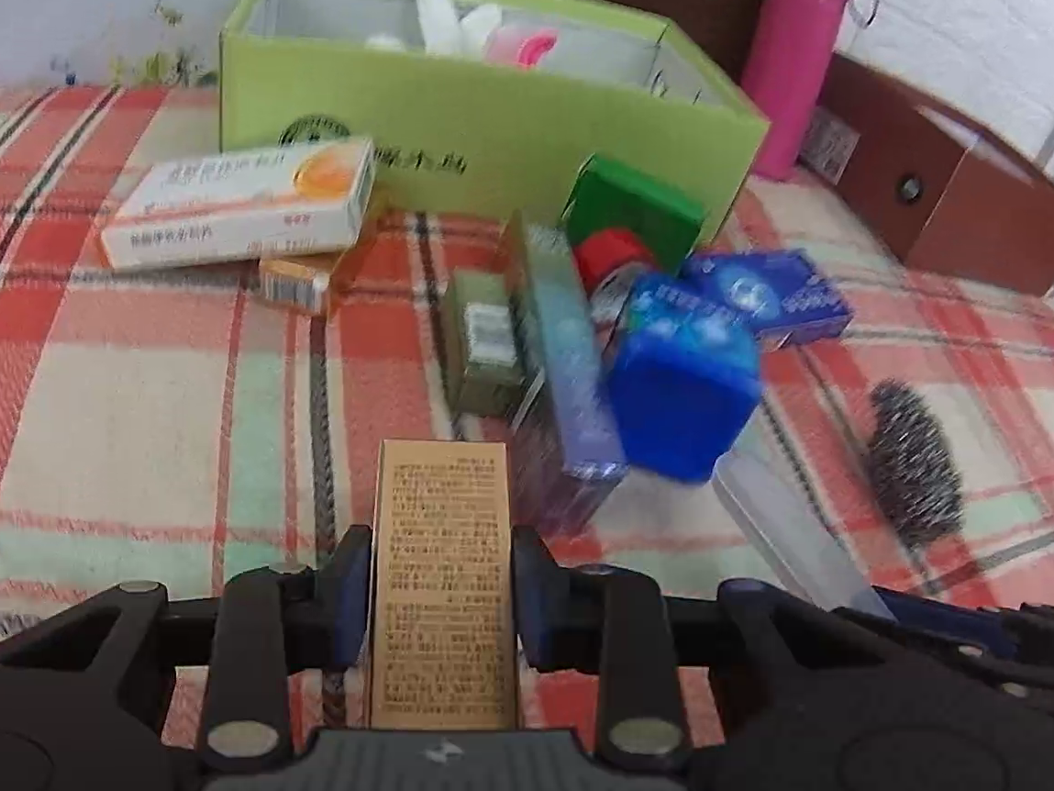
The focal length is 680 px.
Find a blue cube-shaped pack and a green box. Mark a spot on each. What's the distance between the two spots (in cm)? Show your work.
Blue cube-shaped pack: pixel (683, 380), depth ~ 22.8 cm
Green box: pixel (470, 136), depth ~ 31.6 cm
Offset in the image plane ~ 13.7 cm
Depth offset = 31.6 - 22.8 = 8.8 cm
Total distance = sqrt(offset in the image plane**2 + depth offset**2) = sqrt(13.7**2 + 8.8**2) = 16.3 cm
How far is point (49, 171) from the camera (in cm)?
31.8
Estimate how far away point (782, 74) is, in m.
0.434
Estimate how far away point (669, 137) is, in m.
0.320
